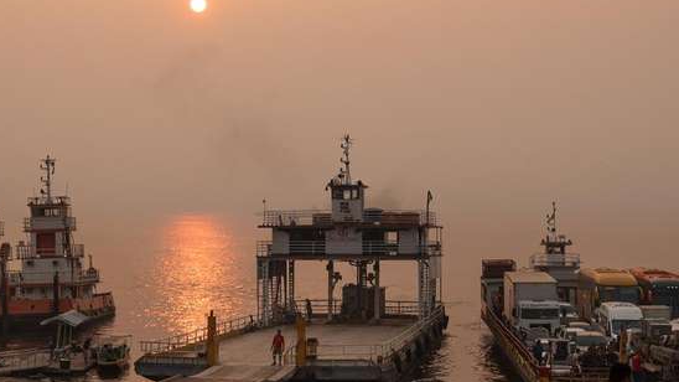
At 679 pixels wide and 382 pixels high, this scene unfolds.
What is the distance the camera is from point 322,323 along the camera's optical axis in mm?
58022

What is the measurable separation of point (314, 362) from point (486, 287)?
136 ft

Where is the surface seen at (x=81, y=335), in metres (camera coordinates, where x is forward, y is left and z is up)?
(77.52, 18.81, -10.51)

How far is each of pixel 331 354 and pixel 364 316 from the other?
1899cm

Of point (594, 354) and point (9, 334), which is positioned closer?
point (594, 354)

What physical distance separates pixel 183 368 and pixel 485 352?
30.5m

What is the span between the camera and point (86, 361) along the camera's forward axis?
176 ft

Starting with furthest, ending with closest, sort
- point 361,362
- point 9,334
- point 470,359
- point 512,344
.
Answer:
point 9,334, point 470,359, point 512,344, point 361,362

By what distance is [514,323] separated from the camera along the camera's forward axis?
176ft

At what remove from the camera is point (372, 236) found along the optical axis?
58.5 meters

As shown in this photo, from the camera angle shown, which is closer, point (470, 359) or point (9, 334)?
point (470, 359)

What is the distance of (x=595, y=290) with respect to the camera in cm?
5865

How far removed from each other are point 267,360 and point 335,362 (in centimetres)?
322

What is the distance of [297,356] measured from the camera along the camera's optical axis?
123ft

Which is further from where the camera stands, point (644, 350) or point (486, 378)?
point (486, 378)

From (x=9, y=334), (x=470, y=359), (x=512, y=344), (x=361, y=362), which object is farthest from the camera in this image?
(x=9, y=334)

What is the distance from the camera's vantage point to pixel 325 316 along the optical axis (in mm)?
62678

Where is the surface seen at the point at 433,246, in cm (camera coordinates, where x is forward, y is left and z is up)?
(6085, -528, -312)

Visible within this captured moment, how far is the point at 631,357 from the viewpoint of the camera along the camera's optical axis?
37445mm

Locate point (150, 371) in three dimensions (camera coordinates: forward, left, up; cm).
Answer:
(3812, 676, -645)

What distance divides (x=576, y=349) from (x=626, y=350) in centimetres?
262

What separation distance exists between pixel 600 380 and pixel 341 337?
15660 millimetres

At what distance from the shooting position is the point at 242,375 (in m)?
35.6
